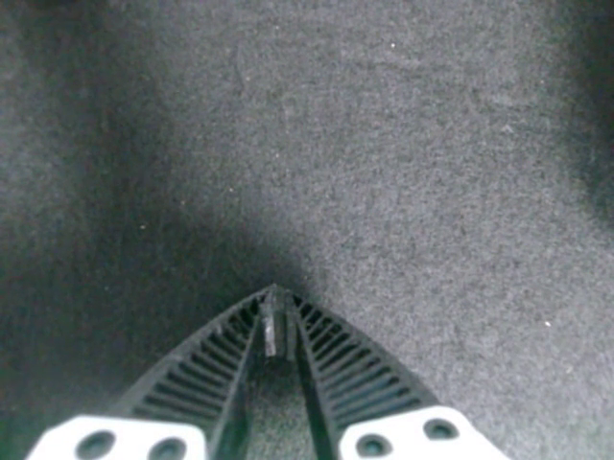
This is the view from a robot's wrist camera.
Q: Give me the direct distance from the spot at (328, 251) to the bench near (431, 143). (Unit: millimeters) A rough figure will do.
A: 48
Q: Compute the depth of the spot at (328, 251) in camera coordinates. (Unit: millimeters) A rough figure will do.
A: 134
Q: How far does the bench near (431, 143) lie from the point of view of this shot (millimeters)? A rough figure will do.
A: 140
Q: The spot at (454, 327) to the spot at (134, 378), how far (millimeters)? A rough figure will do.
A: 95
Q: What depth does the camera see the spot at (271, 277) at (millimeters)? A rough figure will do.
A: 132
